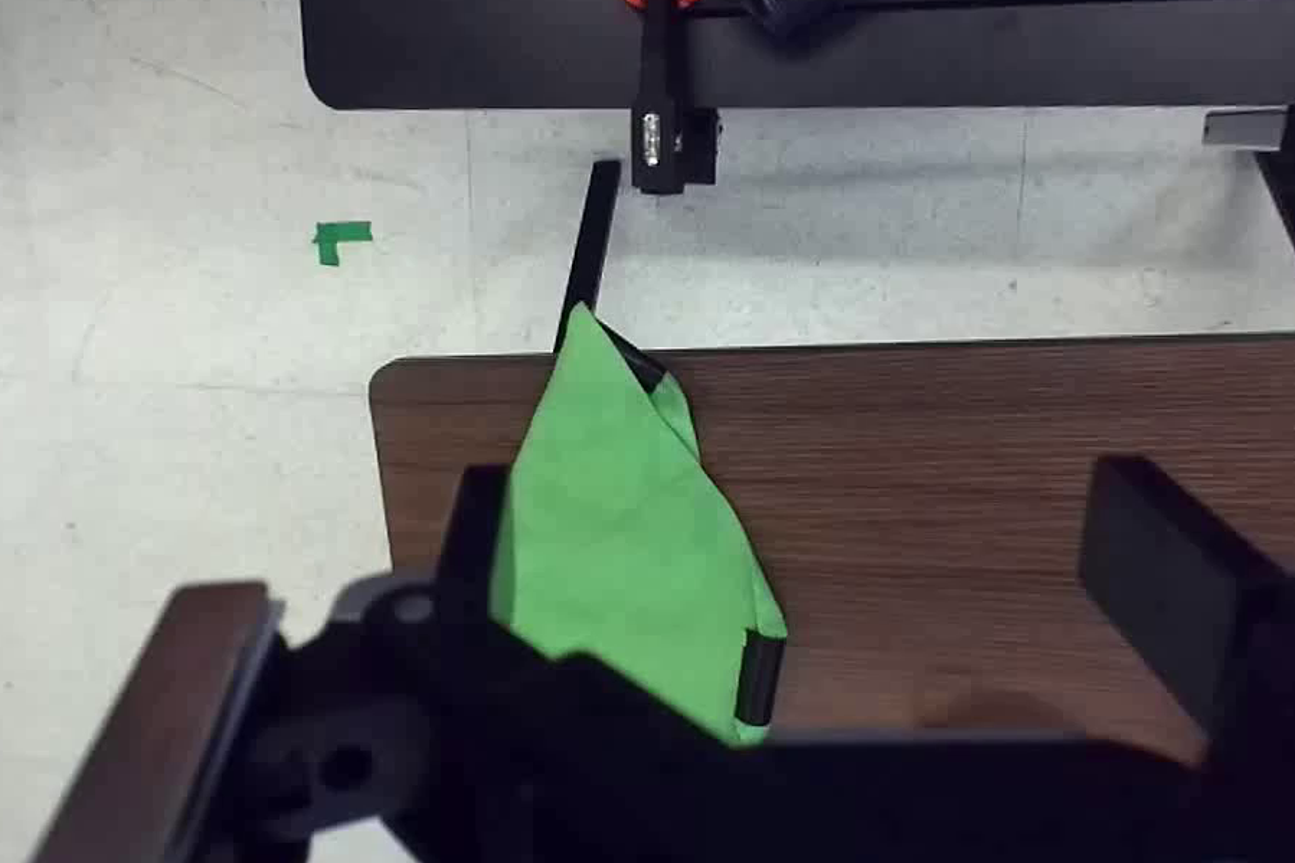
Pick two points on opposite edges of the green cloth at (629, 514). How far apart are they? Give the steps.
Physical span: about 13.1 cm
Endpoints: (511, 470), (757, 562)
Span in the image = sqrt((757 - 511)^2 + (562 - 470)^2) = 263 px
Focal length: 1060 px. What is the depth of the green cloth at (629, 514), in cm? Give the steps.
Depth = focal length * physical span / span in the image = 1060 * 13.1 / 263 = 52.8 cm
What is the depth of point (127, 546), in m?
1.461
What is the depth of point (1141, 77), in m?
0.435
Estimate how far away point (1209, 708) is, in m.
0.134
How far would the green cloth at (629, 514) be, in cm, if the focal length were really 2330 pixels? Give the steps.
Depth = focal length * physical span / span in the image = 2330 * 13.1 / 263 = 116.1 cm
